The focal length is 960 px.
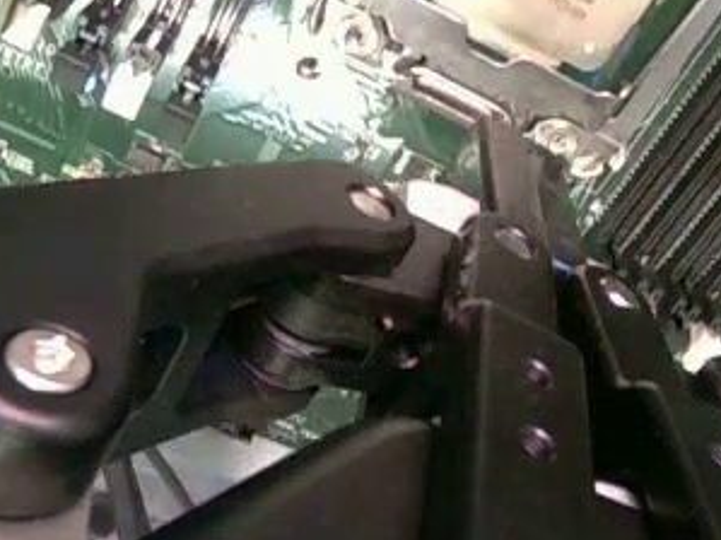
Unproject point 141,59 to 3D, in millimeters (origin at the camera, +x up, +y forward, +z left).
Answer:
(40, 181, 41)

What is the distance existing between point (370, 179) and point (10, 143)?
0.115 metres

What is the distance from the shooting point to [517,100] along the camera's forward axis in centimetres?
19.2

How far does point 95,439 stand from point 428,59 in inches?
5.27

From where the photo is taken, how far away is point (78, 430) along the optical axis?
68 millimetres

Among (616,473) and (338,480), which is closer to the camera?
(338,480)

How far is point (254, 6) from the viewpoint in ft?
0.615

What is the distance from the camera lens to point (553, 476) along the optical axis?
0.080 m

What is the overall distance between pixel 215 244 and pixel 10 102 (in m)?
0.128

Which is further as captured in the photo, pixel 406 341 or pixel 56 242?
pixel 406 341

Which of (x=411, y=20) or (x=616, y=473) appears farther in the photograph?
(x=411, y=20)

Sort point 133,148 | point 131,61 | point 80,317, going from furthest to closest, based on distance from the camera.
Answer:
point 133,148 → point 131,61 → point 80,317

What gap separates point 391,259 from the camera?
11.5 cm

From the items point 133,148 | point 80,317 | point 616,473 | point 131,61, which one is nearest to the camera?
point 80,317

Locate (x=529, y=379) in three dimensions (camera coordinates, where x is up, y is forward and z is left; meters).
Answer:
(-0.010, 0.091, -0.016)

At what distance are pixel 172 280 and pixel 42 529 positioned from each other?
25 millimetres

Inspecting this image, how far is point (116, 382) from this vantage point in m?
0.073

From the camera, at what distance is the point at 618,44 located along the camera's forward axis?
18.6 centimetres

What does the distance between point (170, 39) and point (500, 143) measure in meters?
0.073

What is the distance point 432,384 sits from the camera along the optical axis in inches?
3.79

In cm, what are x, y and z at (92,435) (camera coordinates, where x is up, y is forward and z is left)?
(-1.2, 7.0, 1.9)

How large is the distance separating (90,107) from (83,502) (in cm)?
14.1

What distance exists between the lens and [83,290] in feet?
0.259
